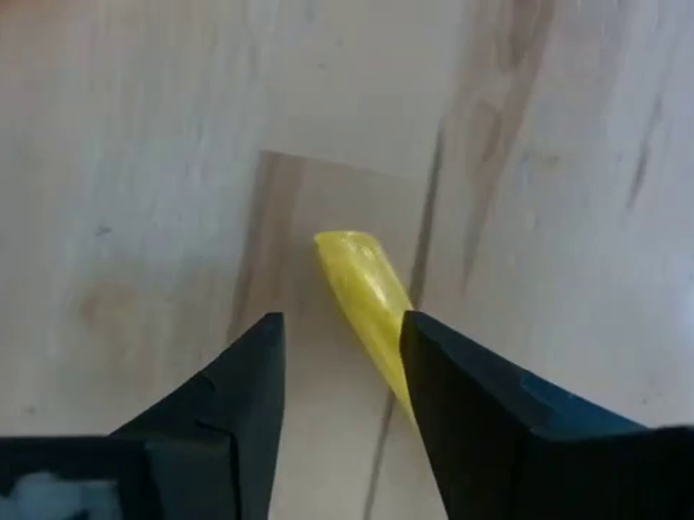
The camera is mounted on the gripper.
How much more distant from the viewpoint is pixel (636,152) than pixel (42,295)? Roughly is fine.
=> roughly 21 millimetres
What's the depth to pixel (409,422)? Roughly is fine.
=> roughly 128 millimetres
is the camera less than 80 millimetres away from pixel (529,181)
Reply YES or NO.
=> NO
Let me know the depth of pixel (245,318). Roughly is fine.
=> roughly 118 millimetres
What's the range from the camera to pixel (485,302)? Roughly is fine.
=> roughly 128 millimetres
What's the distance to pixel (363,174) from the camera position? Roughly is fine.
=> roughly 119 millimetres
What distance separates pixel (245,318) from pixel (636,152)? Roughly is fine.
=> roughly 112 millimetres
